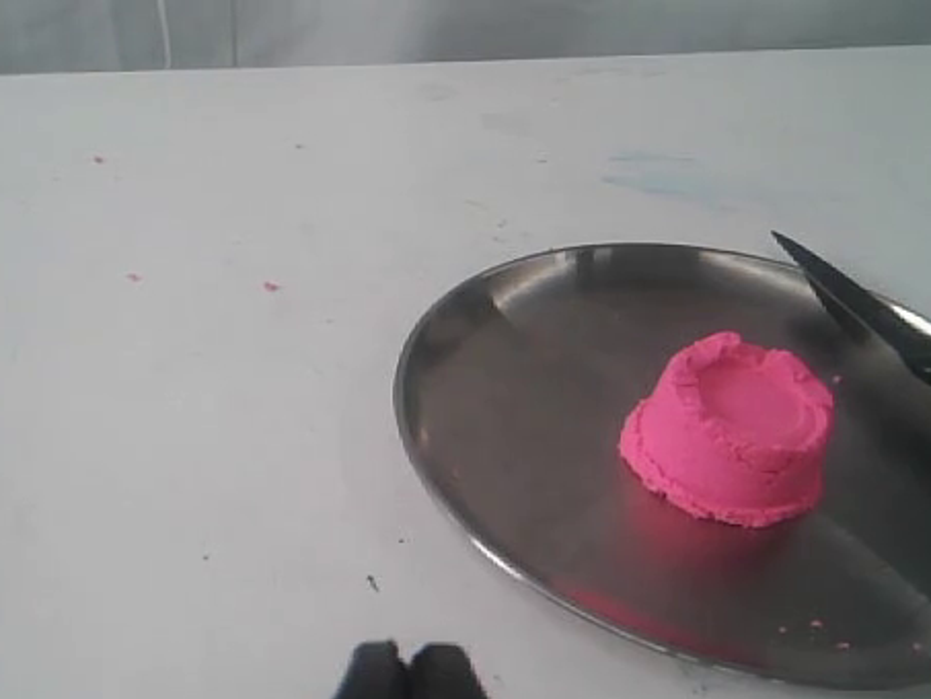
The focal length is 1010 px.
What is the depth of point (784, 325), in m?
0.447
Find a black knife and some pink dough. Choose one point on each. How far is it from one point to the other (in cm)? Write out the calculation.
Black knife: pixel (925, 369), depth ≈ 41.7 cm
Pink dough: pixel (732, 428), depth ≈ 35.1 cm
Offset in the image plane ≈ 10.3 cm
Depth offset = 41.7 − 35.1 = 6.6 cm
Straight-line distance = √(offset in the image plane² + depth offset²) = √(10.3² + 6.6²) = 12.2 cm
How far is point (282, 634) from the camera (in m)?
0.306
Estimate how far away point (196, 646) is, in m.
0.300
